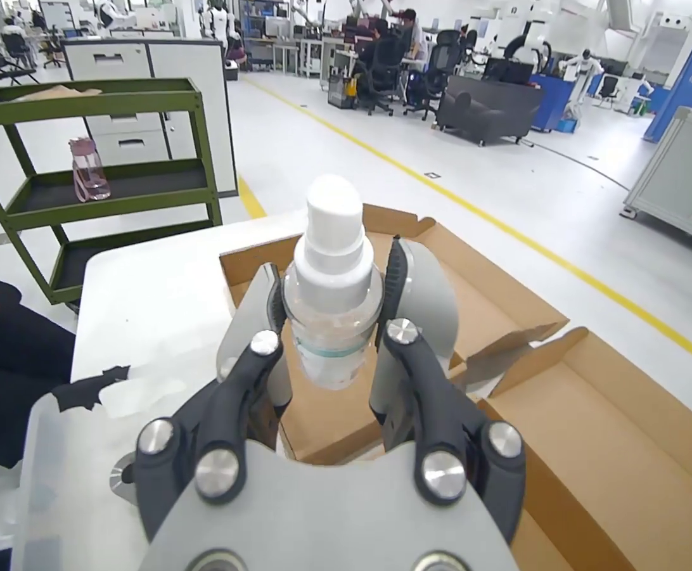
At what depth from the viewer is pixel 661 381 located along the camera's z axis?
1.091m

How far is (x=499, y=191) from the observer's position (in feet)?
7.334

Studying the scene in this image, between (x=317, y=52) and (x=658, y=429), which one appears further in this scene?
(x=317, y=52)

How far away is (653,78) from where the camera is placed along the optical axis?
422.7 cm

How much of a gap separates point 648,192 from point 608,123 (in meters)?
3.603

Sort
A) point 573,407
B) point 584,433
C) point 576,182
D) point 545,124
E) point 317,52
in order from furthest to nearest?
point 317,52 → point 545,124 → point 576,182 → point 573,407 → point 584,433

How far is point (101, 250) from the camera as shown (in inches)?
51.18

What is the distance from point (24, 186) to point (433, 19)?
645.0cm

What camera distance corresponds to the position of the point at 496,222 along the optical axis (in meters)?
1.894

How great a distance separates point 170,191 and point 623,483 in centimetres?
135.7

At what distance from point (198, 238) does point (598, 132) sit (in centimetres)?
535.1

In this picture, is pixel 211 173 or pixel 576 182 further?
pixel 576 182

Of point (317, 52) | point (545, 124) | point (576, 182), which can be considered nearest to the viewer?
point (576, 182)

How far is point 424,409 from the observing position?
72 millimetres

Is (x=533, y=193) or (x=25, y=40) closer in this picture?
(x=533, y=193)

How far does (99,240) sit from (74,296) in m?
0.341

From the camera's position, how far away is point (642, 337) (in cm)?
125.0

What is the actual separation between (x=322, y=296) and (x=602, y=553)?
0.345m

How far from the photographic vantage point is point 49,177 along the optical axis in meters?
1.069

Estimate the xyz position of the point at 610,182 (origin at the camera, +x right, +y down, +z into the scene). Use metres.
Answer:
(2.386, -0.923, 2.559)

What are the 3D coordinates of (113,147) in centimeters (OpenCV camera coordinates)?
(-126.7, -74.3, 153.7)

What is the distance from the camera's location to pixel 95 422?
311 mm

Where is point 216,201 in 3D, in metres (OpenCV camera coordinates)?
(-0.494, -0.316, 1.113)
